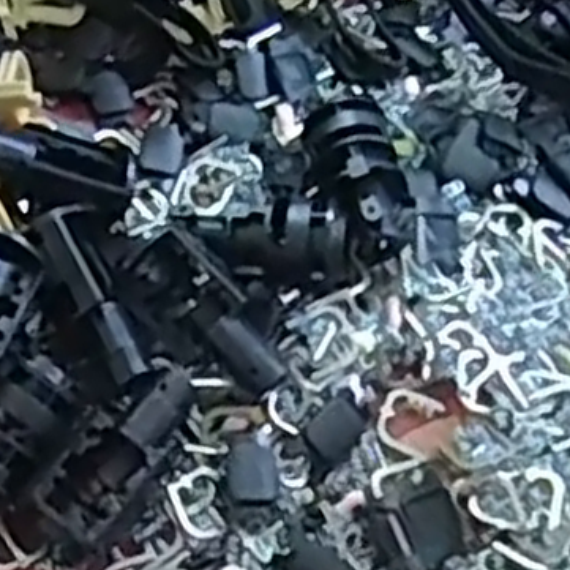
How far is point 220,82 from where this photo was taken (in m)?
0.379

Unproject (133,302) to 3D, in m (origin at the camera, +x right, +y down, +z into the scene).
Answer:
(-0.042, 0.005, 0.319)

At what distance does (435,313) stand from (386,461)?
47 mm

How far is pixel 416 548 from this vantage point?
1.030 ft

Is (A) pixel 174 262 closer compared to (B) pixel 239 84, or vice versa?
(A) pixel 174 262

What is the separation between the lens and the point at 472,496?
1.066 feet

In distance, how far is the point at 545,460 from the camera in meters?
0.329

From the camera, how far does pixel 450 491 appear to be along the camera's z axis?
0.326 metres

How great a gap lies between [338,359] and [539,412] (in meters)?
0.059

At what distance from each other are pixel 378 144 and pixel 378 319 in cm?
5.4

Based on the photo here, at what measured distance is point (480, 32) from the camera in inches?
15.15

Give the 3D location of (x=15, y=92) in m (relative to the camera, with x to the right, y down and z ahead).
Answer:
(-0.084, -0.060, 0.349)

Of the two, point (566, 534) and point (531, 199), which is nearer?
point (566, 534)

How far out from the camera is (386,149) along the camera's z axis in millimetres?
353

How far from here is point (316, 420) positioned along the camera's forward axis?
1.049ft

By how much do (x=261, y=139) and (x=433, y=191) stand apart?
0.187 ft

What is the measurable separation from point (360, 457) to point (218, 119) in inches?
4.63

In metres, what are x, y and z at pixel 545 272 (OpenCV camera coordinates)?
(0.079, -0.004, 0.361)

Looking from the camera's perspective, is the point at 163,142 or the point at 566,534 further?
the point at 163,142

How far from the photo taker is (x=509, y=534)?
0.320 meters
